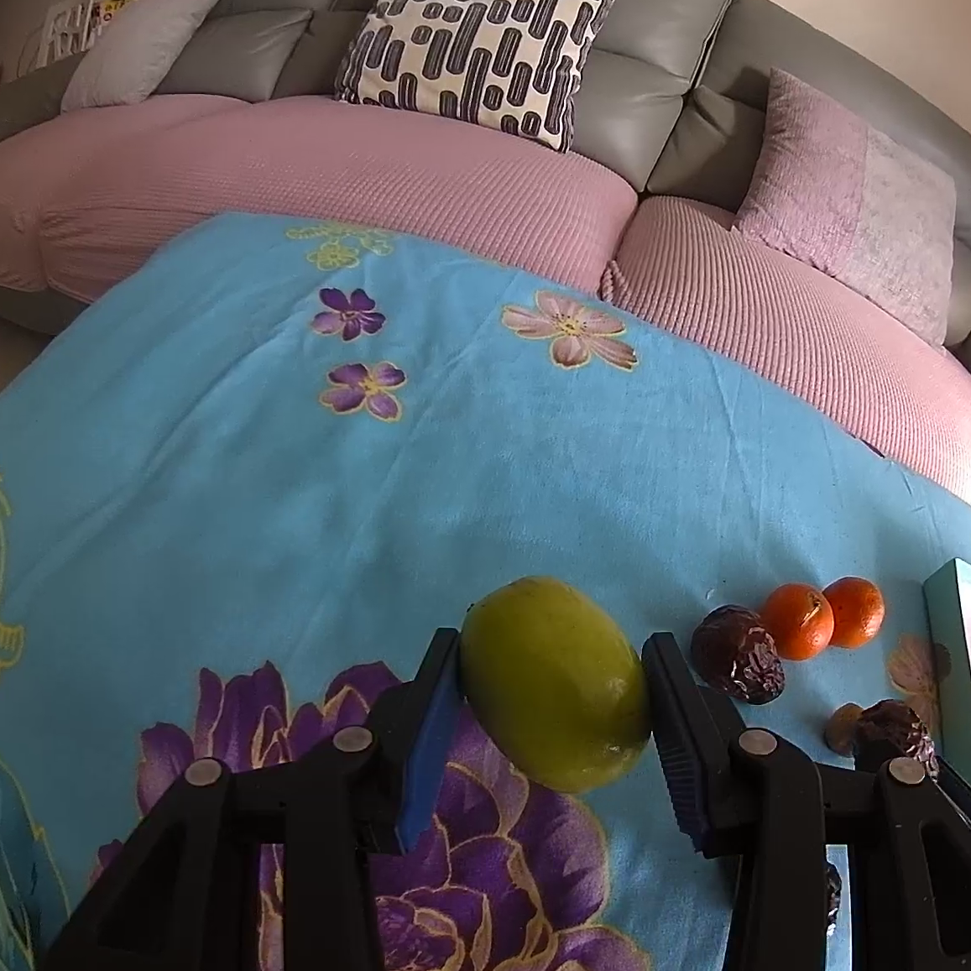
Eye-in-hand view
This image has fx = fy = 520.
Q: In this image, is the green fruit narrower than 0.6 inches?
a) Yes
b) No
A: b
Q: Any idea how far the blue cloth at column 247, row 487 is from the green fruit at column 557, row 684?
a) 6.0 inches
b) 12.6 inches
A: a
